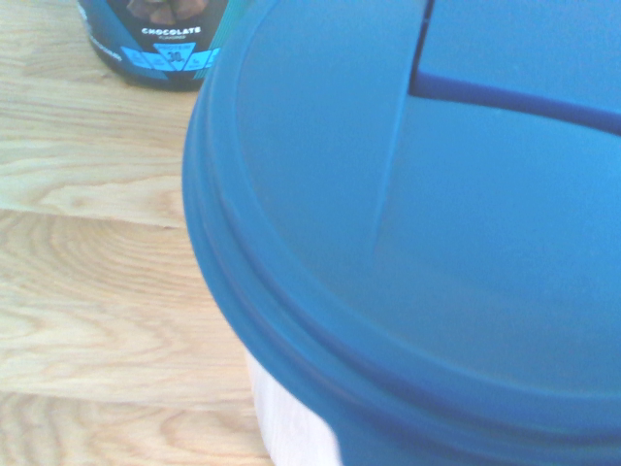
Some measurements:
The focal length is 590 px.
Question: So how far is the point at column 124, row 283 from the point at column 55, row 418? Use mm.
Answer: around 73 millimetres

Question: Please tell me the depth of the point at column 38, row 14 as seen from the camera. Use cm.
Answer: around 41.2 centimetres

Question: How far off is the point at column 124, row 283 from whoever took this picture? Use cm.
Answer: around 31.4 centimetres

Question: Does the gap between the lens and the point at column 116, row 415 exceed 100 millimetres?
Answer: yes

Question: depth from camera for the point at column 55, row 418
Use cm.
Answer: around 27.8 centimetres

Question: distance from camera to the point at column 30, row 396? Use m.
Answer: around 0.282 metres

